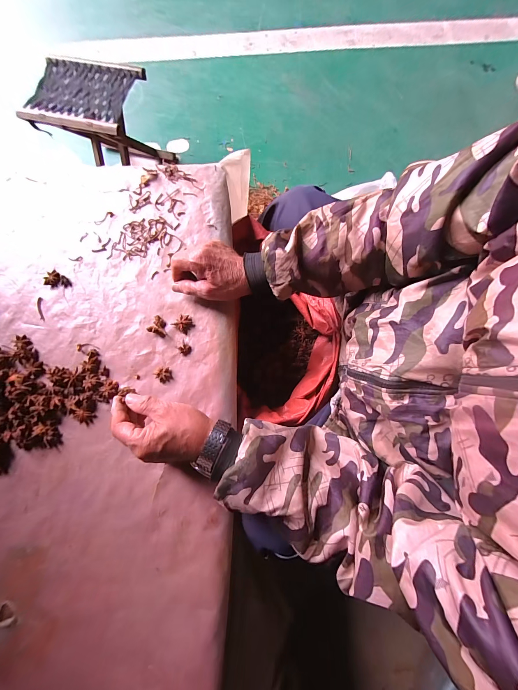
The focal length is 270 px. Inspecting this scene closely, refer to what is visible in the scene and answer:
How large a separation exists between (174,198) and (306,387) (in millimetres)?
417

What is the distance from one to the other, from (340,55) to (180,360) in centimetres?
172.2

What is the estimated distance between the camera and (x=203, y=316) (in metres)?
0.430

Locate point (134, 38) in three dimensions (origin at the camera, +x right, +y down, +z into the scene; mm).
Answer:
(-633, -1556, 1358)

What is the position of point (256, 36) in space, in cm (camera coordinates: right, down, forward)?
(-1.1, -155.2, 134.6)

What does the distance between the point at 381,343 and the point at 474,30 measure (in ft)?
6.471

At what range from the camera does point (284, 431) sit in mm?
335

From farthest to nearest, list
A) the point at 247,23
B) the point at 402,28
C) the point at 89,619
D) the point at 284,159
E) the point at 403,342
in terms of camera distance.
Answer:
the point at 247,23, the point at 402,28, the point at 284,159, the point at 89,619, the point at 403,342

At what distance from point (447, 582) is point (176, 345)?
0.387 meters

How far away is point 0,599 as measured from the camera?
1.116 feet

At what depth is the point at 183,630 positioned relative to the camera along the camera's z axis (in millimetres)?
335

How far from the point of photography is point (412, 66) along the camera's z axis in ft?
3.997

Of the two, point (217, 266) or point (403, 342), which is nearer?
point (403, 342)

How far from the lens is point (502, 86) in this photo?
1191 millimetres

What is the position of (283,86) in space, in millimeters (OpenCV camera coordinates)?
(115, -1195, 1235)

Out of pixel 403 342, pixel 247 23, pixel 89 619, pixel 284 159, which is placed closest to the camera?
pixel 403 342

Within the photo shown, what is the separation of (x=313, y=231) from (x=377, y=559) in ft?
1.255

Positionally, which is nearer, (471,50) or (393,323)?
(393,323)

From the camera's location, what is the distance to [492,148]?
0.231m

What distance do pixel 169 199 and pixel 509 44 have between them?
6.221ft

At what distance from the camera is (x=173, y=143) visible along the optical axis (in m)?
1.167

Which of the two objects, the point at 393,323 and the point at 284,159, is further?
the point at 284,159

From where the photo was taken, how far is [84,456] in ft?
1.256
